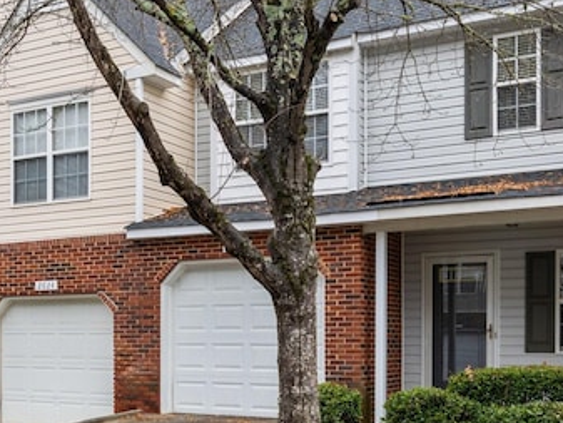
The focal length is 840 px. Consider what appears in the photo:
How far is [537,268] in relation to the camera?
12318 mm

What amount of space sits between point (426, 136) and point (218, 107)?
21.2 feet

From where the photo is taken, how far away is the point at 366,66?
13265mm

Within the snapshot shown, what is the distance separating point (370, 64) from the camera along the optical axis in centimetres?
1326

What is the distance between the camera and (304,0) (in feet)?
22.0

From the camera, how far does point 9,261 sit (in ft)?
46.4

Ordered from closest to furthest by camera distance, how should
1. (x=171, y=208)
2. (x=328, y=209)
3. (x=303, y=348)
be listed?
(x=303, y=348), (x=328, y=209), (x=171, y=208)

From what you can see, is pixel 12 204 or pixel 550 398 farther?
pixel 12 204

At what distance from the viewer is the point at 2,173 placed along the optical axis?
1435cm

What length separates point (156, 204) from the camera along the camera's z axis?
1355cm

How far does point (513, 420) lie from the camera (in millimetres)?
8755

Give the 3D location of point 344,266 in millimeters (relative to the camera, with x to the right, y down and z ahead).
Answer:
(870, 768, 11770)

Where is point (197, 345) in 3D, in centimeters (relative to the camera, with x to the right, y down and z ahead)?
(-127, 204, 1270)

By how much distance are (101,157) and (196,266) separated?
8.04 feet

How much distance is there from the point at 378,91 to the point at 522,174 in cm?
259

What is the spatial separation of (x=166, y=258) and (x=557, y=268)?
564cm

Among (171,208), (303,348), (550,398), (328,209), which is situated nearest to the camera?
(303,348)

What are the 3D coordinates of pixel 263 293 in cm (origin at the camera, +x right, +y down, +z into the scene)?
(-27, 120, 1231)

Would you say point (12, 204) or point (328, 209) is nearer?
point (328, 209)

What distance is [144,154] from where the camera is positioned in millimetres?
13293

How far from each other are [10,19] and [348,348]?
6.51 metres

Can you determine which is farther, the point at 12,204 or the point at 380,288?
the point at 12,204

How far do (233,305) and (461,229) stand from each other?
3.53m
